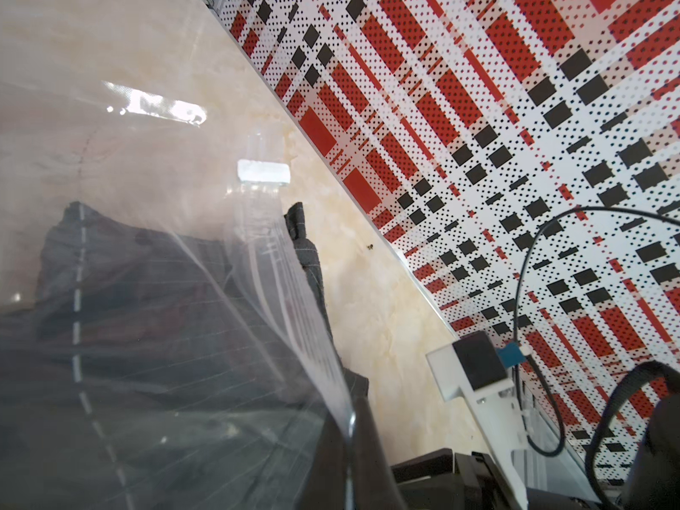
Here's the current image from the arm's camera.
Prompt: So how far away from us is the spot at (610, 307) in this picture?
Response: 37.0 centimetres

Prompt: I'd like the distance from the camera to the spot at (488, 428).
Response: 16.8 centimetres

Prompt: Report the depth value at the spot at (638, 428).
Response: 41.5 centimetres

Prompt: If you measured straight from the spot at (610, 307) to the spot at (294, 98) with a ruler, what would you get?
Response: 53.0 centimetres

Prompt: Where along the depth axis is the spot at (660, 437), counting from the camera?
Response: 13.1 centimetres

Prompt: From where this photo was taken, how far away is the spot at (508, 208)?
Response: 37.7 centimetres

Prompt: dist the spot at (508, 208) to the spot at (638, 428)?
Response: 37.2 centimetres

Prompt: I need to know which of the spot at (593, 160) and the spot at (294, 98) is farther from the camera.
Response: the spot at (294, 98)

